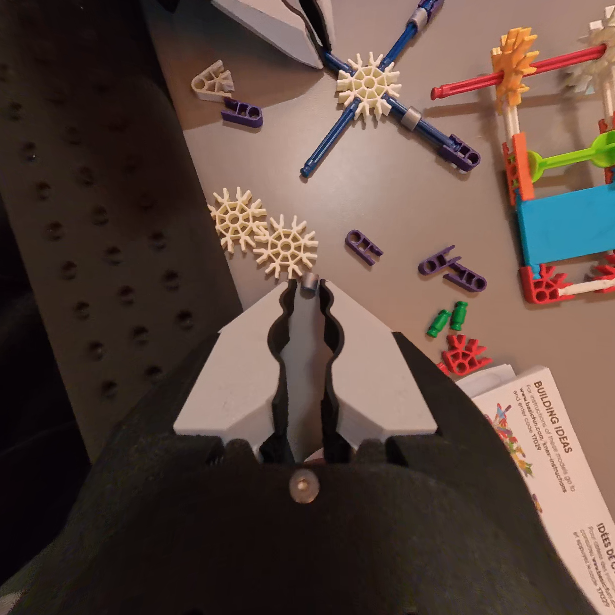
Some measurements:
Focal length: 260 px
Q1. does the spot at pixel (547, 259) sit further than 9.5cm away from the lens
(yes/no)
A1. yes

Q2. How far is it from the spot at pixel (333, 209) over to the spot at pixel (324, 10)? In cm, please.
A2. roughly 9.9cm

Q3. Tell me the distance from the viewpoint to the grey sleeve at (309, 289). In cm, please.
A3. Estimated at 15.2cm.

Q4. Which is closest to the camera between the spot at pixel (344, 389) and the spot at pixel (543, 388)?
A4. The spot at pixel (344, 389) sits closer.

